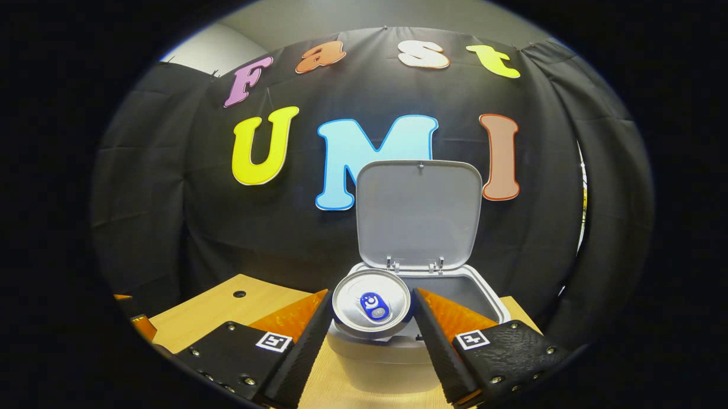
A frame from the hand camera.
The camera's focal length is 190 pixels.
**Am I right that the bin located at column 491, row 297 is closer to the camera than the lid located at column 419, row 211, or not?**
Yes

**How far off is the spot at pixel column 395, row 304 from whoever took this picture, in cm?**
It's about 11.8 cm away.

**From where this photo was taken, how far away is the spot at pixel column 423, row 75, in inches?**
It's about 17.6 in away.

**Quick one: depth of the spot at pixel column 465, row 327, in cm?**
I'd say 7.2 cm.

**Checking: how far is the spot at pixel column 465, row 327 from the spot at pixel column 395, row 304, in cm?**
About 5.7 cm.

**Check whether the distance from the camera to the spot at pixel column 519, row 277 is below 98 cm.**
Yes

